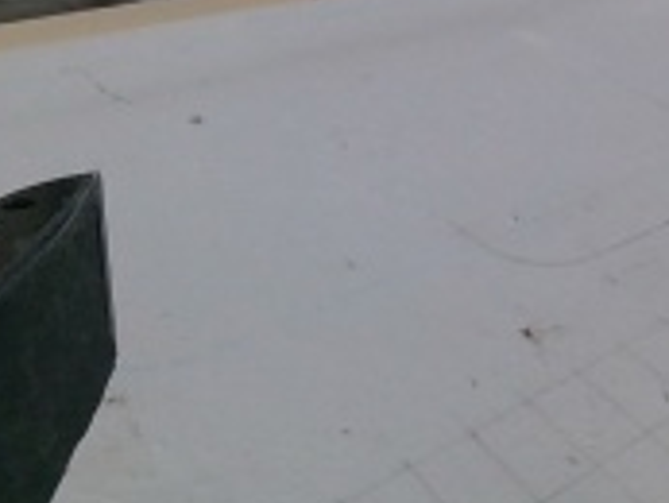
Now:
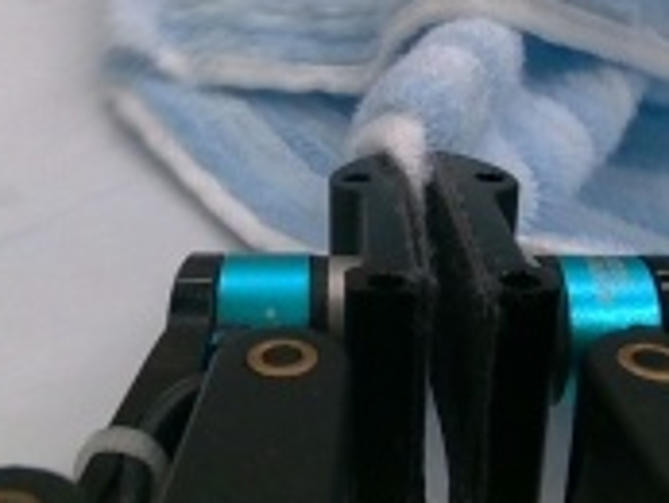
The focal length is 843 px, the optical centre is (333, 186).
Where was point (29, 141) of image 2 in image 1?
[359, 232]
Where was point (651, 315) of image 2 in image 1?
on the gripper
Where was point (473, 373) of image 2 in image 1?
on the gripper
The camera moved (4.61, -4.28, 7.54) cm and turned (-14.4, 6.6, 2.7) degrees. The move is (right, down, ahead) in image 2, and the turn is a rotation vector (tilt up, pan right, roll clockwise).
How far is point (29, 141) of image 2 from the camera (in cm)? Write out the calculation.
Same point in image 1: (359, 232)
Lens distortion: small
Without the rotation = (359, 232) rotated by (14.4, -6.6, -2.7) degrees = (258, 19)
Disparity in x = 258 - 29 = 229 px
Pixels from centre = 258 - 333 = -75 px
Depth = (focal length * move right - pixels from centre * move ahead) / disparity = (843 * 4.61 - (-75) * 7.54) / 229 = (3886.23 - (-565.5)) / 229 = 4451.73 / 229 = 19.4 cm
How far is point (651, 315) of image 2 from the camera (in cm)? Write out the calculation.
Same point in image 1: it moves with the camera, so can't triangulate
Depth ≈ 8.0 cm
